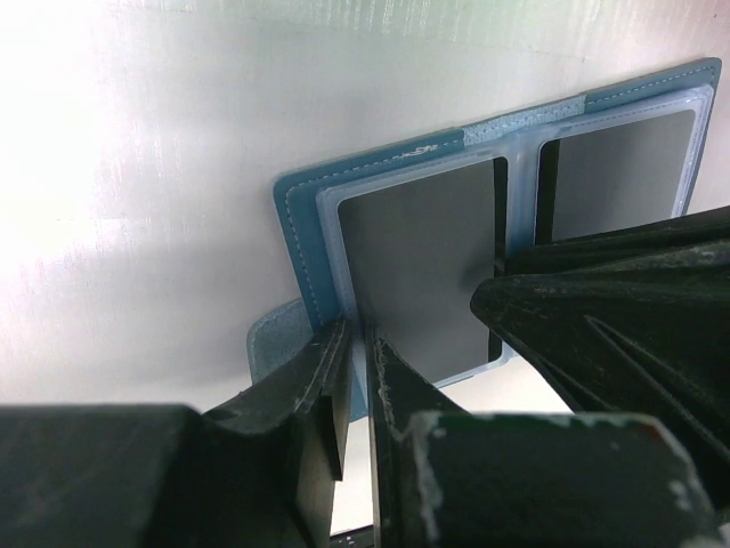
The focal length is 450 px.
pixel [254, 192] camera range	0.12 m
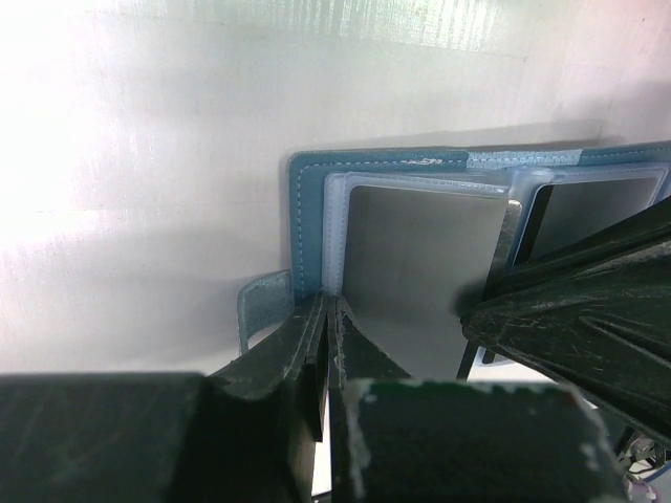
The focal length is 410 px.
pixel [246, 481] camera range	0.05 m
